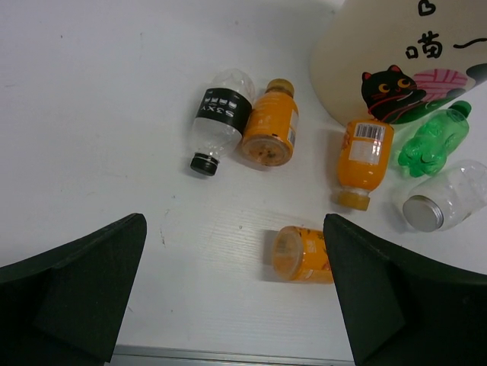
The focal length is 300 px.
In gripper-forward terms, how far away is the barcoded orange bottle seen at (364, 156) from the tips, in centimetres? 18.8 cm
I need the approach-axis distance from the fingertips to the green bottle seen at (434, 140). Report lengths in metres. 0.245 m
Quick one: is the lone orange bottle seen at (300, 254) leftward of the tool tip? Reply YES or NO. NO
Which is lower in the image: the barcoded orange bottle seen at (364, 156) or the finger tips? The finger tips
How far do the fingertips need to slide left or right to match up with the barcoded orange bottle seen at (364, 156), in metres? Right 0.159 m
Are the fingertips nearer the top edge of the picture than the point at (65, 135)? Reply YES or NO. NO
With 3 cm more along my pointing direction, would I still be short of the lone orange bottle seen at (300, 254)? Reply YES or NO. YES
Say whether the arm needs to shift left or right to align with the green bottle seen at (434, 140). Right
